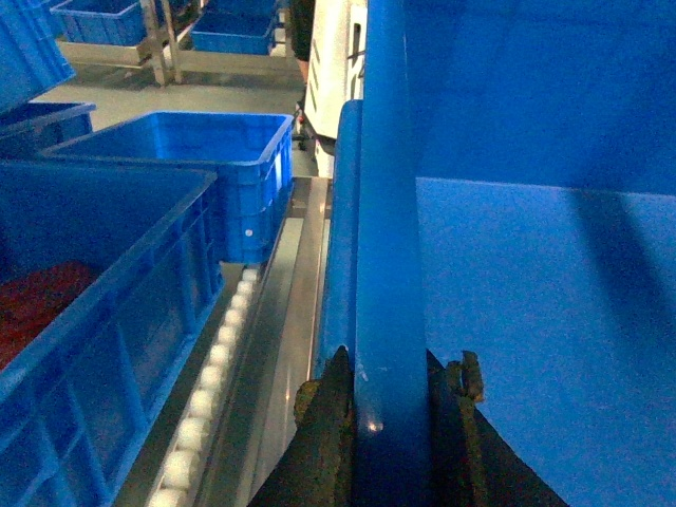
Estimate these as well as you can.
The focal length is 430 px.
Question: How big is the depth gap between the surface at (x=35, y=308) and the surface at (x=651, y=293)?
Answer: About 22.4 cm

Question: Does the surface at (x=595, y=256) fall at a range of less than 50 cm from the camera?
Answer: Yes

Question: Give the depth of the surface at (x=69, y=401) relative to the camera.
Answer: About 27.0 cm

